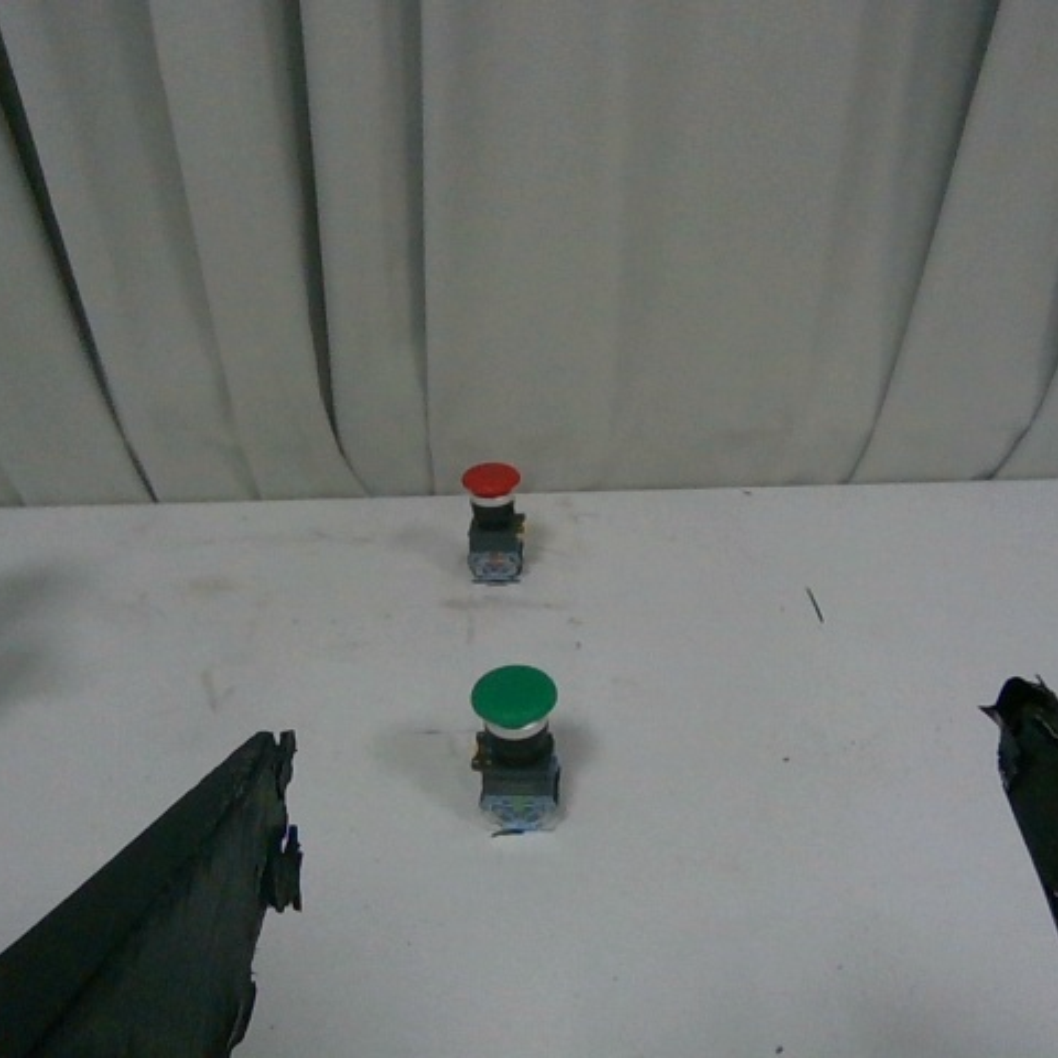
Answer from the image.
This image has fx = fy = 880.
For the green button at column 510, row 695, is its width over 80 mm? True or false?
False
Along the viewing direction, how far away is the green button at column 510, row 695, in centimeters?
38.4 cm
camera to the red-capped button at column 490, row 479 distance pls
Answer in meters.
0.568 m
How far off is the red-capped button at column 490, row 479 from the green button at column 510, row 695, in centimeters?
21.3 cm
